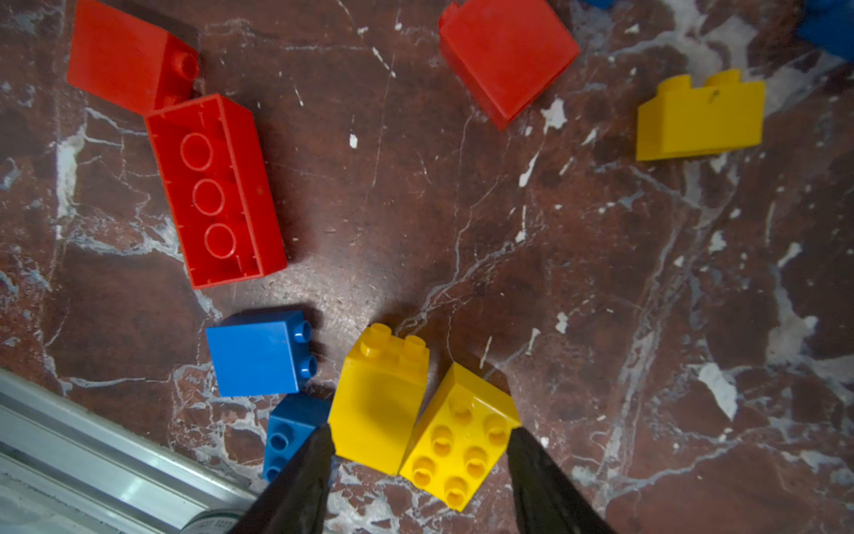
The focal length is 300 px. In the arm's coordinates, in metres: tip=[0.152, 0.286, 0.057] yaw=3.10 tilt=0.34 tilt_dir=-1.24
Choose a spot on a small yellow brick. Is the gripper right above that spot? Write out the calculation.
Small yellow brick: pixel (461, 434)
Spot straight below the gripper: (419, 405)
Offset right in the picture ≈ 0.016 m
Offset up in the picture ≈ -0.019 m
Picture right, in the arm's axes = (cos(yaw), sin(yaw)) = (cos(3.10), sin(3.10)) = (-0.999, 0.042)
Picture up, in the arm's axes = (-sin(yaw), cos(yaw)) = (-0.042, -0.999)
Move = offset right × picture right + offset up × picture up = 0.016 × (-0.999, 0.042) + (-0.019) × (-0.042, -0.999) = (-0.015, 0.020) m
Target = tip + move = (0.152, 0.286) + (-0.015, 0.020) = (0.137, 0.306) m
Length of the move = √((-0.015)² + 0.020²) = 0.025 m
Lined up (within 0.02 m)? 0.025 ≥ 0.02, so no
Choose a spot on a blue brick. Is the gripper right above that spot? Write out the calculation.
Blue brick: pixel (265, 362)
Spot straight below the gripper: (419, 405)
Offset right in the picture ≈ -0.069 m
Offset up in the picture ≈ 0.005 m
Picture right, in the arm's axes = (cos(yaw), sin(yaw)) = (cos(3.10), sin(3.10)) = (-0.999, 0.042)
Picture up, in the arm's axes = (-sin(yaw), cos(yaw)) = (-0.042, -0.999)
Move = offset right × picture right + offset up × picture up = -0.069 × (-0.999, 0.042) + 0.005 × (-0.042, -0.999) = (0.069, -0.008) m
Target = tip + move = (0.152, 0.286) + (0.069, -0.008) = (0.221, 0.278) m
Length of the move = √(0.069² + (-0.008)²) = 0.069 m
Lined up (within 0.02 m)? 0.069 ≥ 0.02, so no
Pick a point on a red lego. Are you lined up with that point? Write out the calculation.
Red lego: pixel (203, 134)
Spot straight below the gripper: (419, 405)
Offset right in the picture ≈ -0.083 m
Offset up in the picture ≈ 0.094 m
Picture right, in the arm's axes = (cos(yaw), sin(yaw)) = (cos(3.10), sin(3.10)) = (-0.999, 0.042)
Picture up, in the arm's axes = (-sin(yaw), cos(yaw)) = (-0.042, -0.999)
Move = offset right × picture right + offset up × picture up = -0.083 × (-0.999, 0.042) + 0.094 × (-0.042, -0.999) = (0.079, -0.097) m
Target = tip + move = (0.152, 0.286) + (0.079, -0.097) = (0.231, 0.189) m
Length of the move = √(0.079² + (-0.097)²) = 0.125 m
Lined up (within 0.02 m)? 0.125 ≥ 0.02, so no
